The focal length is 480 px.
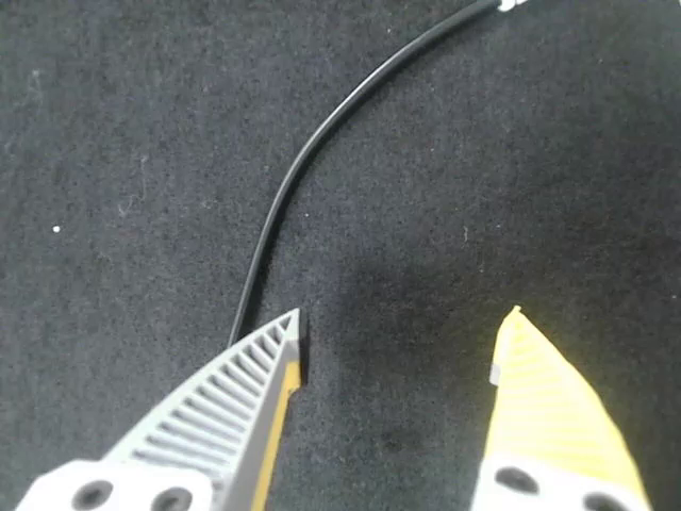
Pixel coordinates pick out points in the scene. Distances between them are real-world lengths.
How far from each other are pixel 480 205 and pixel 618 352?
56 millimetres

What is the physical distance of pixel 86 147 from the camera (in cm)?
15.4

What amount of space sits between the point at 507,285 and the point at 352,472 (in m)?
0.071

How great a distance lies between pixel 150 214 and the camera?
151 millimetres

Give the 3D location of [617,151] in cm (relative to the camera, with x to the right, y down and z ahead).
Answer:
(8.0, -2.7, 13.5)

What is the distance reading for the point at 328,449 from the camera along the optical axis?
0.146m

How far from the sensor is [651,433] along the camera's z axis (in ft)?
0.443

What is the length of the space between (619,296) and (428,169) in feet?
0.209

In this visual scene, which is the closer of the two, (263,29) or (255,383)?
(255,383)

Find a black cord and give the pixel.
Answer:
(277, 202)

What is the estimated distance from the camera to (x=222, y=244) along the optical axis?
14.9cm

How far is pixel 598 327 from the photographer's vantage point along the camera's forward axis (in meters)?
0.136

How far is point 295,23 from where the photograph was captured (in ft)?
0.476

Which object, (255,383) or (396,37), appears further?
(396,37)

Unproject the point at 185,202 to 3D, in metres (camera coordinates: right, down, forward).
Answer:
(-0.044, -0.015, 0.150)

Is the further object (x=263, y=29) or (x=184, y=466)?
(x=263, y=29)

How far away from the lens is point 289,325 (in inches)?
4.54

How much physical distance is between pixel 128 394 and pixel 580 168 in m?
0.151
